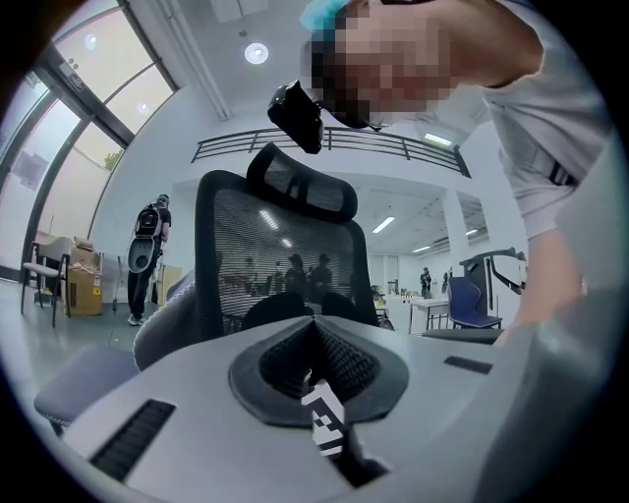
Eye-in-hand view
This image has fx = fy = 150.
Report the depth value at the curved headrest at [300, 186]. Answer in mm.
376 mm
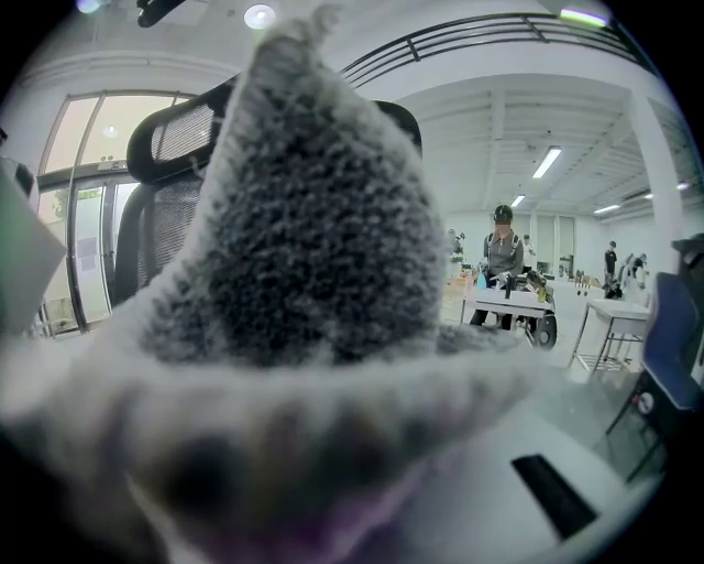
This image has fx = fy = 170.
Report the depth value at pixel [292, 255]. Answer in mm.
62 mm
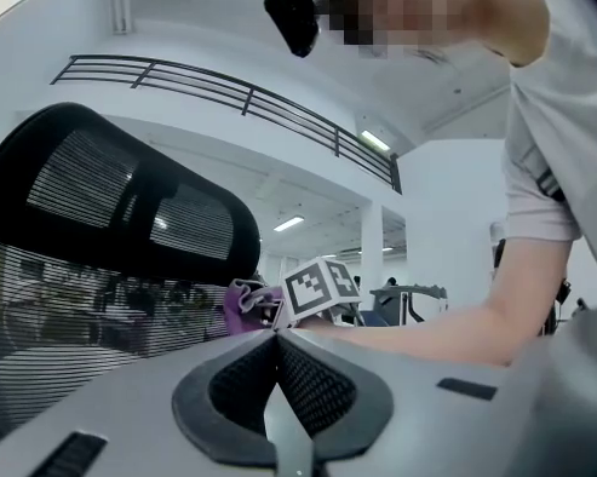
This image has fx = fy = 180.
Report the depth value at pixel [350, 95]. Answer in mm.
2883 mm
